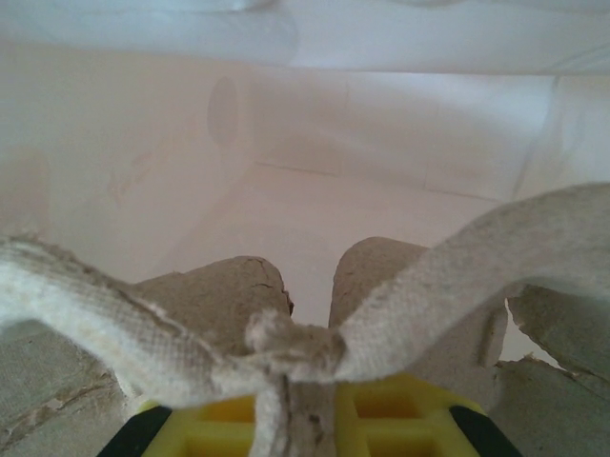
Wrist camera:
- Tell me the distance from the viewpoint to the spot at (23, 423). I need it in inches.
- 3.3 inches, roughly.
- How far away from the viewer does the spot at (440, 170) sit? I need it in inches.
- Estimated at 11.8 inches.
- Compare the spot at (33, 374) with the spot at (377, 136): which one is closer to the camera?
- I'd say the spot at (33, 374).
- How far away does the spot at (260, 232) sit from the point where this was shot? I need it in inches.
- Roughly 12.2 inches from the viewpoint.
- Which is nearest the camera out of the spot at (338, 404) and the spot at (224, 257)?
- Should be the spot at (338, 404).
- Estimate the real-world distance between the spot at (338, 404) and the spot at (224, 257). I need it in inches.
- It's about 10.0 inches.
